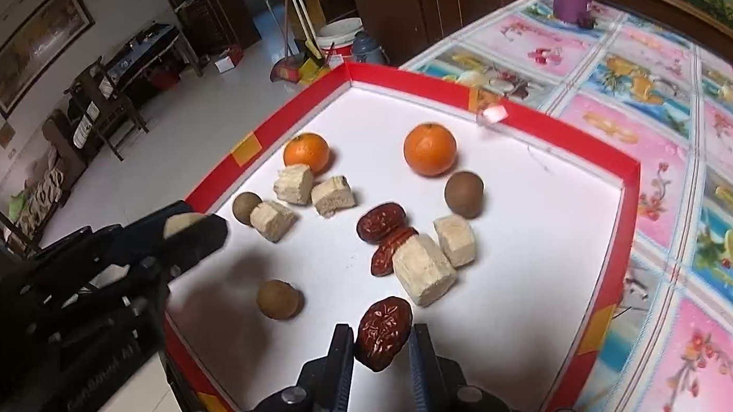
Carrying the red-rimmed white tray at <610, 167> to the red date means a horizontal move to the left in the frame.
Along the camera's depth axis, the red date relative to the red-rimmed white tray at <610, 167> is closer.
